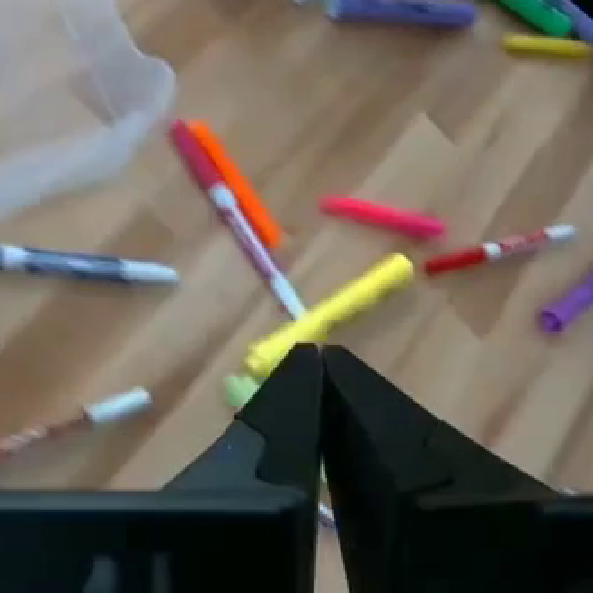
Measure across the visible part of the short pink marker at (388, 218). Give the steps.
Physical span ≈ 8.6 cm
Edges: (320, 201), (442, 232)
Apparent span = sqrt((442 - 320)^2 + (232 - 201)^2) = 126 px
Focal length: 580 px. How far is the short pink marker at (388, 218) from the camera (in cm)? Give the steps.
Depth = focal length * physical span / apparent span = 580 * 8.6 / 126 = 39.6 cm
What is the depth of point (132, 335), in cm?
31.4
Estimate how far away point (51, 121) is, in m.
0.32
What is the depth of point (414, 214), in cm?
38.5
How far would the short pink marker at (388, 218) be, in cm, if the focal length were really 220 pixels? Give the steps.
Depth = focal length * physical span / apparent span = 220 * 8.6 / 126 = 15.0 cm
